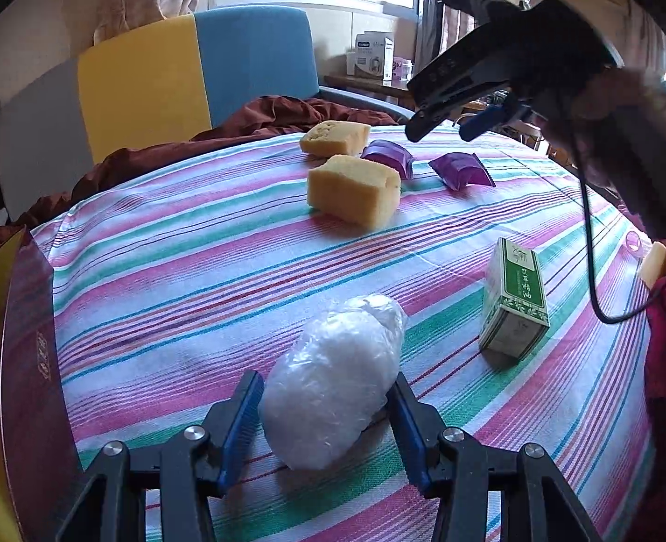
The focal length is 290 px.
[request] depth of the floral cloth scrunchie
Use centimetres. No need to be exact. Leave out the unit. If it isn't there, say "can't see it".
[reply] can't see it
[request] Please tell me the depth of the point at [283, 366] as seen from the camera. Use centimetres. No need to be exact. Leave out the unit.
[reply] 9
[request] Which one is less deep in the scene, the point at [122, 372] or the point at [482, 85]?
[reply] point at [122, 372]
[request] Where in the image do you see the green carton, and how far from the camera (in centimetres)? If it isn't there, say "can't see it".
[reply] [516, 298], 12 cm
